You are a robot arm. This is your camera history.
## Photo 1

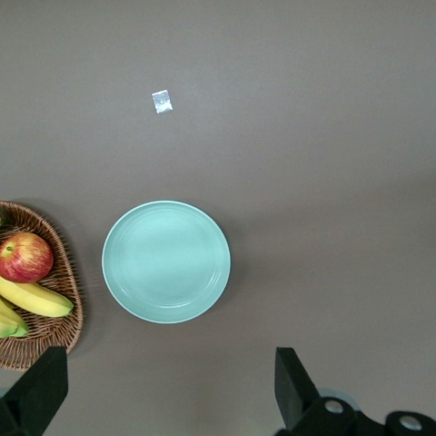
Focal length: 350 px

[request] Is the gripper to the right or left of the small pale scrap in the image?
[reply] Right
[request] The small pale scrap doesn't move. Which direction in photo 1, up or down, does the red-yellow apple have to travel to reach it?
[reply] Up
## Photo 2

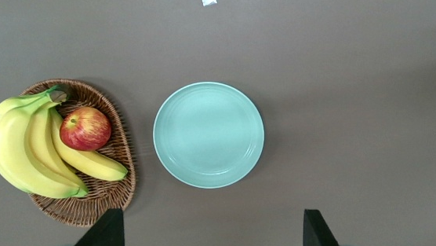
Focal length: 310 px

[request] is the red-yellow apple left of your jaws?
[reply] Yes
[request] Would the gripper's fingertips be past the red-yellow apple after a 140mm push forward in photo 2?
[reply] No
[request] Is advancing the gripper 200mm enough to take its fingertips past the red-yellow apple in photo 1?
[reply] No
